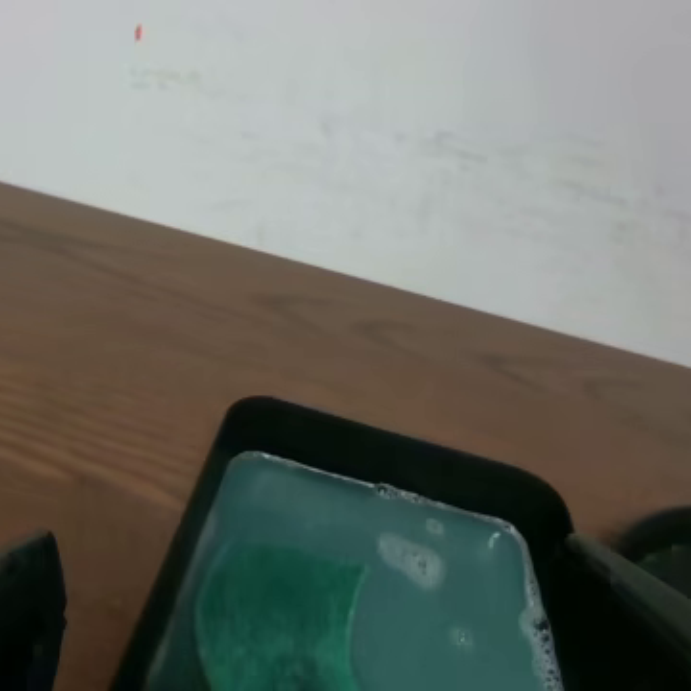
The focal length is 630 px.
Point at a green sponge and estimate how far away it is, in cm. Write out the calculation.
Location: (275, 603)
Opposite edges: (196, 618), (352, 618)
Apparent size = 352 - 196 = 156 px
Physical size: about 6.3 cm
Depth = focal length * physical size / apparent size = 630 * 6.3 / 156 = 25.4 cm
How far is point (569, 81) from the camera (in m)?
0.517
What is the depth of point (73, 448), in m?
0.337
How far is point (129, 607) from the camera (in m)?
0.267
